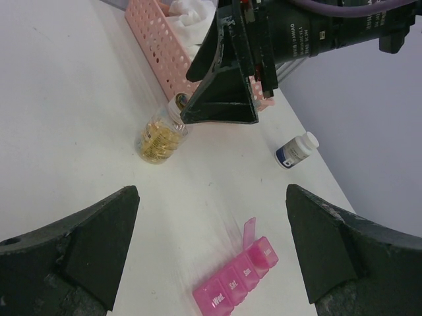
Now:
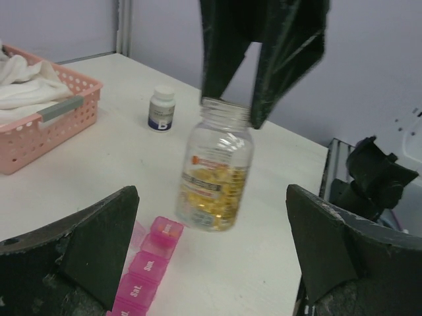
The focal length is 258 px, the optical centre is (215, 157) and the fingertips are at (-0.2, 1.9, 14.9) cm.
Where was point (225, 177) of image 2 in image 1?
out of view
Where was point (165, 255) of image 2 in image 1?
[257, 271]
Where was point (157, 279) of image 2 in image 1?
[248, 287]
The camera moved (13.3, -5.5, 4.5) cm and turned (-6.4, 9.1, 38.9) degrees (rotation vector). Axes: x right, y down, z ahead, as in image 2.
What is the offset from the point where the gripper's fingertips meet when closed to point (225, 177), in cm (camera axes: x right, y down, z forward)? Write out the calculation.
Same point in image 1: out of view, so can't triangulate
Depth by eye ≈ 17.6 cm
Right of the camera = (x − centre x) × depth ÷ focal length = (225 − 215) × 17.6 ÷ 258 = 0.7 cm
Down from the camera = (y − centre y) × depth ÷ focal length = (177 − 157) × 17.6 ÷ 258 = 1.4 cm
Offset = (right, down, depth) − fingertips = (0.7, 1.4, 17.6) − (-0.2, 1.9, 14.9) = (0.9, -0.5, 2.7) cm
Would the fingertips close on that exact spot? no
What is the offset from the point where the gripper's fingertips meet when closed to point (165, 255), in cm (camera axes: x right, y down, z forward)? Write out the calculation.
Same point in image 1: (257, 271)
Lens distortion: small
Corrected for the turn = (257, 271) rotated by (6.4, -9.1, -38.9) degrees = (267, 202)
Disparity in x = 267 − 165 = 102 px
Pixels from centre = 267 − 215 = 52 px
Depth = (focal length × move right − pixels from centre × move ahead) ÷ disparity = (258 × 13.3 − 52 × 4.5) ÷ 102 = (3431.4 − 234) ÷ 102 = 3197.4 ÷ 102 = 31.3 cm
Right of the camera = (x − centre x) × depth ÷ focal length = (165 − 215) × 31.3 ÷ 258 = -6.1 cm
Down from the camera = (y − centre y) × depth ÷ focal length = (255 − 157) × 31.3 ÷ 258 = 11.9 cm
Offset = (right, down, depth) − fingertips = (-6.1, 11.9, 31.3) − (-0.2, 1.9, 14.9) = (-5.9, 10.0, 16.4) cm
Would the fingertips close on that exact spot? no
